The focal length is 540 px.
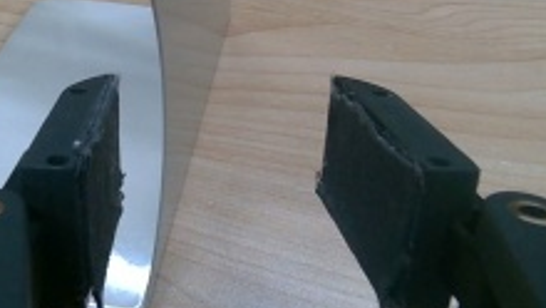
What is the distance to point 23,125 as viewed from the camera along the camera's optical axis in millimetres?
177

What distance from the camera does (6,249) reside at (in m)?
0.059

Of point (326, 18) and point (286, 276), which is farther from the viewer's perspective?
point (326, 18)

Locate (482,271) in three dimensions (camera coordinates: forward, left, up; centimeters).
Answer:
(7.3, -2.5, -1.4)

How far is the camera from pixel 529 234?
69 millimetres

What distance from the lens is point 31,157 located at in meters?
0.072

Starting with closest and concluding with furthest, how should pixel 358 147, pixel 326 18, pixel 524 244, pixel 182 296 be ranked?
pixel 524 244, pixel 358 147, pixel 182 296, pixel 326 18

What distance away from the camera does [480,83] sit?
209mm

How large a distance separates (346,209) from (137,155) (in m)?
0.092

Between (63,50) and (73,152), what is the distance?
5.84 inches

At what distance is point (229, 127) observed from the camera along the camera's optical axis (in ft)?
0.604

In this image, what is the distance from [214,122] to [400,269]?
112 mm

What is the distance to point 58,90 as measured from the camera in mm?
189

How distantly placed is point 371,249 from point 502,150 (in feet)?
0.372

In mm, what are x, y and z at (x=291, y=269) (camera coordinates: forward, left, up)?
(151, -4, -31)

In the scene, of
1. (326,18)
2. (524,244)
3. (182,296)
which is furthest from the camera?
(326,18)

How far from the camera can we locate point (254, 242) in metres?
0.156

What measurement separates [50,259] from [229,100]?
0.125 meters

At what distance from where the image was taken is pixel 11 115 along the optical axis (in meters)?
0.179

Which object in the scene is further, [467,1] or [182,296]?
[467,1]

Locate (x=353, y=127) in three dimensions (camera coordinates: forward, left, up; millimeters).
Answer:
(96, -13, 5)

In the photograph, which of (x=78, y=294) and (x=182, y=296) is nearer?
(x=78, y=294)

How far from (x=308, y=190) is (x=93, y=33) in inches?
4.44
